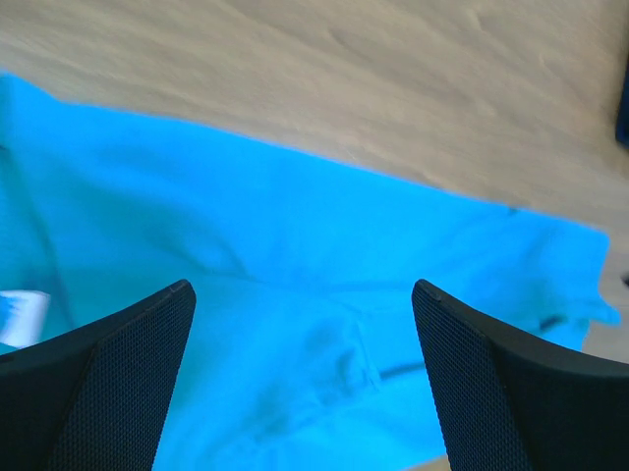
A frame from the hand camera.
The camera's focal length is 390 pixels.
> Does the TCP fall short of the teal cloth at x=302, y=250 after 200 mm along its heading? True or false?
False.
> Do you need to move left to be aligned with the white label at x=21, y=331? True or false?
True.
